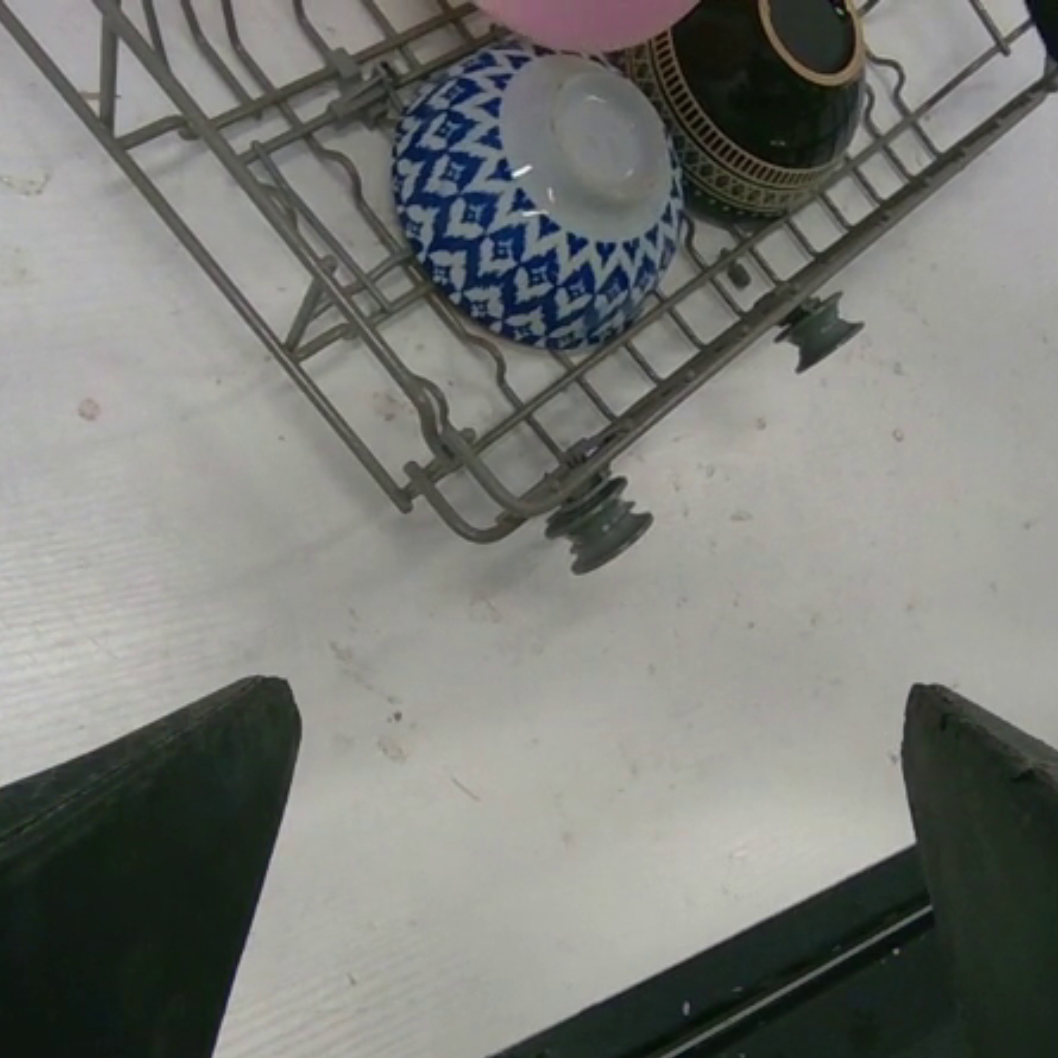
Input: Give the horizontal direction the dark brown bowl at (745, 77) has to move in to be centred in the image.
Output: left
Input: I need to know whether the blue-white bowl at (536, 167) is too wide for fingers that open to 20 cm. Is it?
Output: No.
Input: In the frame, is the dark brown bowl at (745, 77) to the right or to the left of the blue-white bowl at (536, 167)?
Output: right
